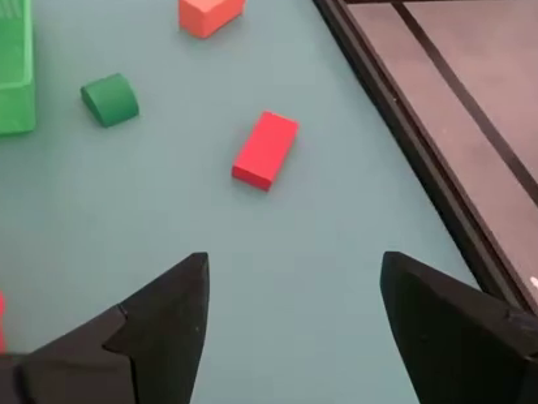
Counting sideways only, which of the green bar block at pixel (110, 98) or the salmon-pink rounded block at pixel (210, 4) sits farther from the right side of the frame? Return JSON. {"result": "the green bar block"}
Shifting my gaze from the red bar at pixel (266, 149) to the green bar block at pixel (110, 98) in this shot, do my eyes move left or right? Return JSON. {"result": "left"}
